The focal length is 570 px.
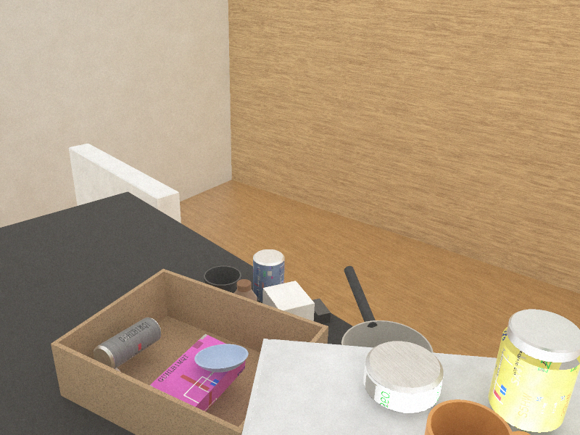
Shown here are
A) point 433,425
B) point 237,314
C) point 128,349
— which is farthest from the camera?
point 237,314

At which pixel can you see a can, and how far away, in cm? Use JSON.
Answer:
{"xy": [267, 270], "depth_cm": 129.8}

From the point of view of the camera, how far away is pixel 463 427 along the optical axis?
496mm

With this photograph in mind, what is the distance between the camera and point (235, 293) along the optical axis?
1.194 meters

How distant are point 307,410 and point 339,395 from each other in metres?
0.044

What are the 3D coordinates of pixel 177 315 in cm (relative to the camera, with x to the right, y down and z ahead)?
(-24.9, 21.8, 126.4)

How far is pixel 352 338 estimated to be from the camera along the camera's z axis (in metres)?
1.121

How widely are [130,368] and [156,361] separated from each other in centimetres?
5.2

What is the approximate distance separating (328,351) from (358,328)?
1.441ft

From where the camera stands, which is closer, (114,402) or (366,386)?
(366,386)

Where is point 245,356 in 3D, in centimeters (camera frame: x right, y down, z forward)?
(-7.9, 24.7, 101.3)

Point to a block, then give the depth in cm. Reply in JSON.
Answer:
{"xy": [321, 312], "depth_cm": 126.9}

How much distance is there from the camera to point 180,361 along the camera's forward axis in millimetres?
1027

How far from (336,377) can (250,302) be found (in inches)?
19.73

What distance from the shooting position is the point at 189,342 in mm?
1201

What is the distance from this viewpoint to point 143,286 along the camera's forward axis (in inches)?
46.49

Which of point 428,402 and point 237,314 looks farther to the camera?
point 237,314

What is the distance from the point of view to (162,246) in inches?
62.18

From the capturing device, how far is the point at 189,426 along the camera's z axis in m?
0.890
